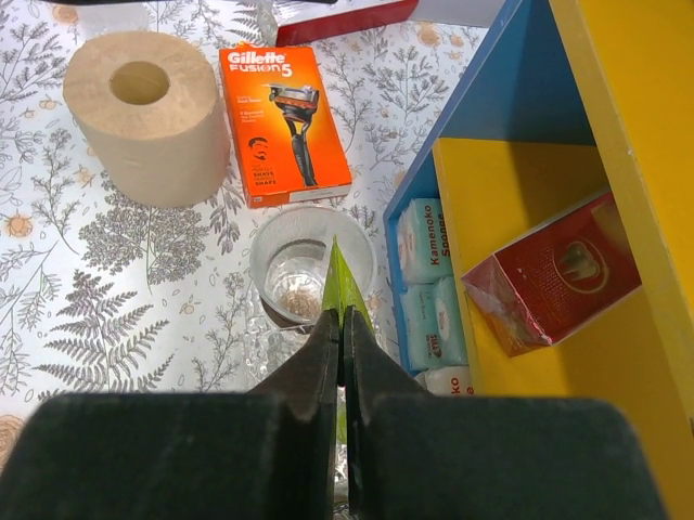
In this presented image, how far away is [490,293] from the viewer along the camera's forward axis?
0.765 feet

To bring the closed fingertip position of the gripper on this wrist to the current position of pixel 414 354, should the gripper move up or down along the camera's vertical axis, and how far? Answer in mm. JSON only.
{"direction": "down", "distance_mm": 56}

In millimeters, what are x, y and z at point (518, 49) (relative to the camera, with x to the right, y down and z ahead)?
(92, -116, 227)

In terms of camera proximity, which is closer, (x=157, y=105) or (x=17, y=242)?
(x=157, y=105)

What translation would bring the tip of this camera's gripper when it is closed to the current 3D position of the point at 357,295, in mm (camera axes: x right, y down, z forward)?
(5, -8, 1)

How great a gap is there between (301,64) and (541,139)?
27.0 centimetres

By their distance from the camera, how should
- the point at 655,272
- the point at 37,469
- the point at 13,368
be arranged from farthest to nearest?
the point at 13,368, the point at 655,272, the point at 37,469

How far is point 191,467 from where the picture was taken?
3.1cm

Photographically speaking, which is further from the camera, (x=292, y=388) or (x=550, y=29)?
(x=550, y=29)

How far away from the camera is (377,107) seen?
0.48m

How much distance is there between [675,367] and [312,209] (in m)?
0.22

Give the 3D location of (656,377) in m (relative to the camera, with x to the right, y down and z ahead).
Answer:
(0.192, 0.070, 0.261)

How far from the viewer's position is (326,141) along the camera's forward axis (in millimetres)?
424

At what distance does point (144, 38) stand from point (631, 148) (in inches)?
13.27

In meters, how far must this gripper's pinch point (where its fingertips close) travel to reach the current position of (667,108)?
0.14

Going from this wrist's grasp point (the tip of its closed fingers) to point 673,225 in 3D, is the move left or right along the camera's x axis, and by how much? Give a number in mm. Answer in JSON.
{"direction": "right", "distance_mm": 104}

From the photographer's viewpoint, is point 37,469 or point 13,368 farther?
point 13,368

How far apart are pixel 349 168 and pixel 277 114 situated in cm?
9.0

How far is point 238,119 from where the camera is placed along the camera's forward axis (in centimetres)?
41.0

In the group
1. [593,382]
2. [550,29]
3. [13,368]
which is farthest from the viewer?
[13,368]

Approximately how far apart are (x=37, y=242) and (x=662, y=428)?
18.81 inches

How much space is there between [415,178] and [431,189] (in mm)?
24

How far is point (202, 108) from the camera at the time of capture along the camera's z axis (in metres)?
0.31

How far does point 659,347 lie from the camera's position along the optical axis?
0.881 feet

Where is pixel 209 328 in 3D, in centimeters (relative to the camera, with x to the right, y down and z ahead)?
(-11.6, 5.4, 36.0)

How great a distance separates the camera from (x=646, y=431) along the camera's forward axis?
0.25m

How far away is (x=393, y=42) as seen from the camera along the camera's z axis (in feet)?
1.71
